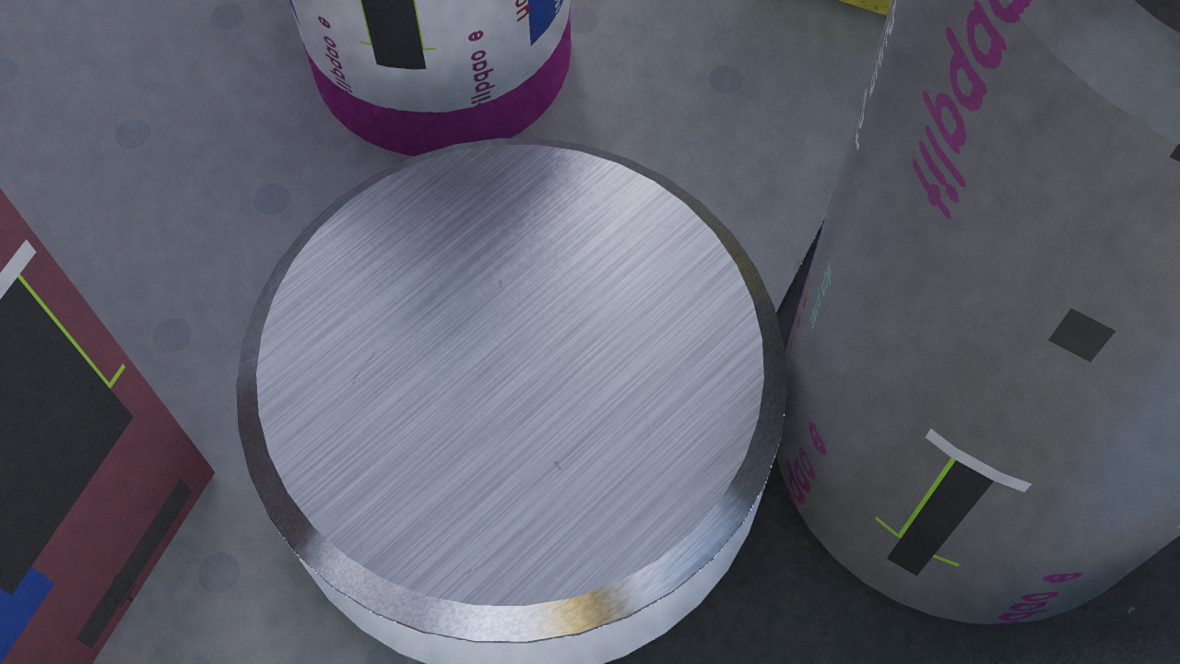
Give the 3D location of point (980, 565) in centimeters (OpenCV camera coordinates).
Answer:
(5.6, 3.3, 18.7)

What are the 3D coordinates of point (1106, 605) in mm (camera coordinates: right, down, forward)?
(86, 46, 220)

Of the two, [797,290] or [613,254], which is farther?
[797,290]

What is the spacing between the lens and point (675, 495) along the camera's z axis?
191 mm

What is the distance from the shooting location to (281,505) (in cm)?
19.2

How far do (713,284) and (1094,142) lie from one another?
0.10 metres

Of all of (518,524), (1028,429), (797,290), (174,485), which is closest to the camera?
(1028,429)

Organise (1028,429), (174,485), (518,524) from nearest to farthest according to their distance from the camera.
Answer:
(1028,429), (518,524), (174,485)

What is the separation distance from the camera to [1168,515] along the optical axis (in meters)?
0.16

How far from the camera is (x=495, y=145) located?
21.7 cm

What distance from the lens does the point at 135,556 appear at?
0.21m

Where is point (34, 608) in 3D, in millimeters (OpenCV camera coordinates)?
(-80, 40, 190)

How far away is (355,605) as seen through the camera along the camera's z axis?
0.629 feet

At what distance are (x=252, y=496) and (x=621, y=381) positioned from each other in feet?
0.24

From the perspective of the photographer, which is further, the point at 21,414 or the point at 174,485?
the point at 174,485

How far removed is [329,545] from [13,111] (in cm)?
13.1

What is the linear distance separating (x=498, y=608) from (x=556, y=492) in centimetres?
1.9

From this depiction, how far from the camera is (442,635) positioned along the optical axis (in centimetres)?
18.7

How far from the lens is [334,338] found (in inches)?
7.94

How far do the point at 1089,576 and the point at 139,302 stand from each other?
0.17m

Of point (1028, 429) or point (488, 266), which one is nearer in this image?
point (1028, 429)

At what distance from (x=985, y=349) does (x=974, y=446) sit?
0.02 metres

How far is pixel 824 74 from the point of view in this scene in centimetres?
26.6
